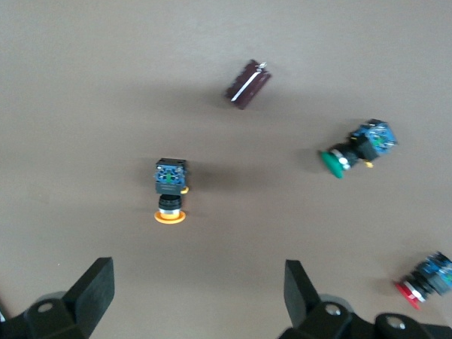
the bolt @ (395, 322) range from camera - 95 millimeters.
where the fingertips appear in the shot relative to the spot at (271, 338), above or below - Above.
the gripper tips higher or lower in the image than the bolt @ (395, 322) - Higher.
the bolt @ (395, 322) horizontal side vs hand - Right.
